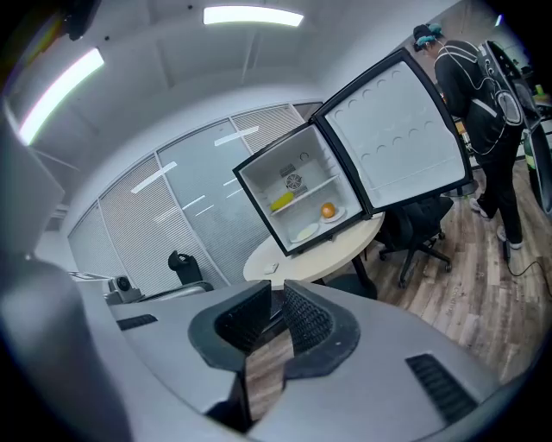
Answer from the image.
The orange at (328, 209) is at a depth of 58.7 cm.
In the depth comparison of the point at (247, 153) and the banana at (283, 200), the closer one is the banana at (283, 200).
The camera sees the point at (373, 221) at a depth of 45.5 cm.
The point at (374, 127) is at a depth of 30.9 cm.
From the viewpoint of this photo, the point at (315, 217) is 72.8 cm away.
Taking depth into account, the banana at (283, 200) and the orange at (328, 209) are 22.7 cm apart.
